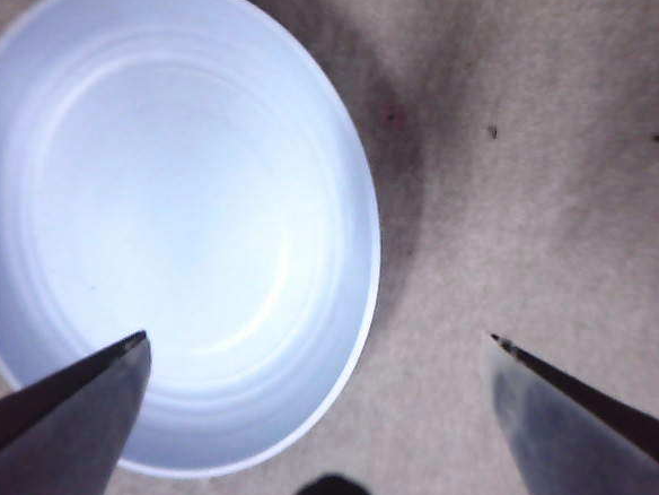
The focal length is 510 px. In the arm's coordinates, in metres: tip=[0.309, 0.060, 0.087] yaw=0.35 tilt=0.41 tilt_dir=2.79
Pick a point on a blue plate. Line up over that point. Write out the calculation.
Blue plate: pixel (170, 215)
Going straight down, the gripper lands at: (377, 298)
Gap right in the picture ≈ -0.096 m
Gap up in the picture ≈ 0.029 m
Picture right, in the arm's axes = (cos(yaw), sin(yaw)) = (cos(0.35), sin(0.35)) = (0.939, 0.343)
Picture up, in the arm's axes = (-sin(yaw), cos(yaw)) = (-0.343, 0.939)
Move = gap right × picture right + gap up × picture up = -0.096 × (0.939, 0.343) + 0.029 × (-0.343, 0.939) = (-0.100, -0.006) m
Goal = tip + move = (0.309, 0.060) + (-0.100, -0.006) = (0.209, 0.054) m
Distance to move = √((-0.100)² + (-0.006)²) = 0.100 m
Lined up to begin with (within 0.02 m)? 0.100 ≥ 0.02, so no
